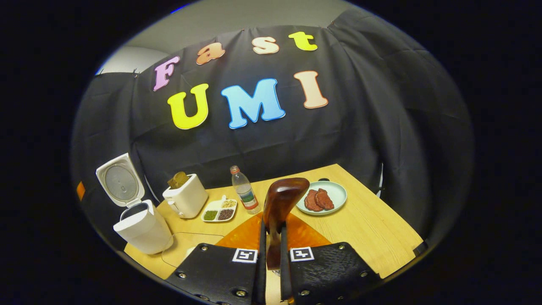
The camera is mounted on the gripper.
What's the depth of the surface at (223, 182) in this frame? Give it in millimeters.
around 876 millimeters
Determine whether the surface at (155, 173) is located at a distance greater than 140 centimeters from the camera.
no
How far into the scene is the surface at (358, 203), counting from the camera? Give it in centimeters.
around 37.7 centimeters
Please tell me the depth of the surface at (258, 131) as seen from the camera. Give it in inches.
around 31.0 inches
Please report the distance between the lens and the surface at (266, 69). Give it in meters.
around 0.687 meters
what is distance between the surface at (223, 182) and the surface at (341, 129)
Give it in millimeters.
around 877 millimeters
